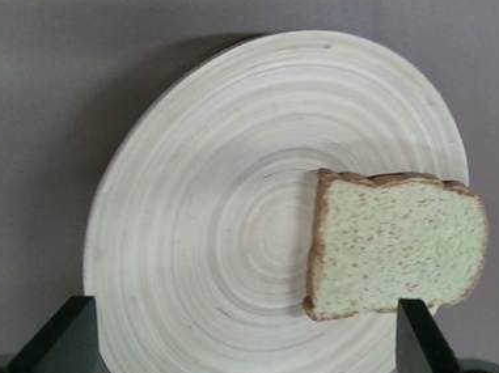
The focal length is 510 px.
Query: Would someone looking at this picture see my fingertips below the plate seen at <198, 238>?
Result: yep
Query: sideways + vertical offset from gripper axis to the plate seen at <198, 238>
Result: left: 46 mm, down: 25 mm
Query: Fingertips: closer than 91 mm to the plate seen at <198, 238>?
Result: nope
